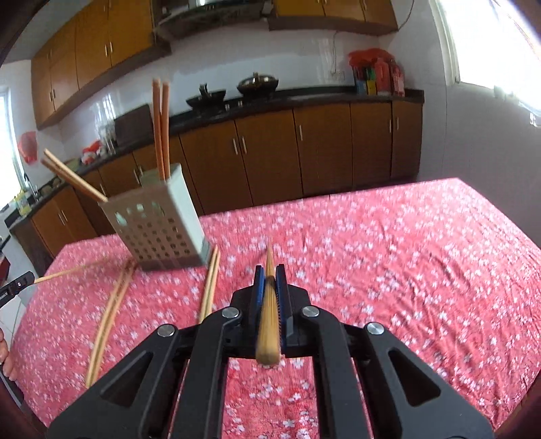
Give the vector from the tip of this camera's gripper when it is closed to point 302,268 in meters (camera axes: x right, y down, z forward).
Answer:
(0.043, 0.030, 0.146)

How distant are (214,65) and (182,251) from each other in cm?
183.6

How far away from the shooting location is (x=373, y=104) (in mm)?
1233

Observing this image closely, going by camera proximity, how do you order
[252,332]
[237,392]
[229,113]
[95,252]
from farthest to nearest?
[229,113]
[95,252]
[237,392]
[252,332]

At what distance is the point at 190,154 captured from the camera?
4.256ft

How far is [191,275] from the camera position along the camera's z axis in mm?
293

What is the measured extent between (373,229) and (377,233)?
0.012m

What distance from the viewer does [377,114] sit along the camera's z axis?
1.275 meters

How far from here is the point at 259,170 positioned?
4.696 ft

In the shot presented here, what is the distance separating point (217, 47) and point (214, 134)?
3.176 feet

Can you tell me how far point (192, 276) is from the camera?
0.291m

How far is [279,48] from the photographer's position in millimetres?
1400

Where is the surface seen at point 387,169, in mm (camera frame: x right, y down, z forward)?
(994, -429, 1538)

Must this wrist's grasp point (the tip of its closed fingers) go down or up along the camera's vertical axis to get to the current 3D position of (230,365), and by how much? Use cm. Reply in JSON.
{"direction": "down", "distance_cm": 11.4}

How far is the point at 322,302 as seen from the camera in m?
0.224

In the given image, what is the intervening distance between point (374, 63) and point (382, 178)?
1.053m

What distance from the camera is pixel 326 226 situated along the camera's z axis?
34.1 cm

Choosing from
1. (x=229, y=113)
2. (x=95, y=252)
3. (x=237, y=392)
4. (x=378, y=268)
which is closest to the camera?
(x=237, y=392)

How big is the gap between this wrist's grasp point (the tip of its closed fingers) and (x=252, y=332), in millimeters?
64

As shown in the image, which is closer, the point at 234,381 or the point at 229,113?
the point at 234,381

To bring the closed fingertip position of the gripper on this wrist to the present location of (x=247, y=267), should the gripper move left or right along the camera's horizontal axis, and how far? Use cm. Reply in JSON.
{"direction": "left", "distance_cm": 3.3}

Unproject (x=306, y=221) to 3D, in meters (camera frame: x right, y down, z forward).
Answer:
(0.064, 0.003, 0.362)

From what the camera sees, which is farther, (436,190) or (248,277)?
(436,190)

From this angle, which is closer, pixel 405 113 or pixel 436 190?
pixel 436 190

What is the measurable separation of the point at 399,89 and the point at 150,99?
2199 millimetres

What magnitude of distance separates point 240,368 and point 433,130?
198.1cm

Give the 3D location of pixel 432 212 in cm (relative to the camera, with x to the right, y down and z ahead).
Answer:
(32.0, -1.3, 31.9)
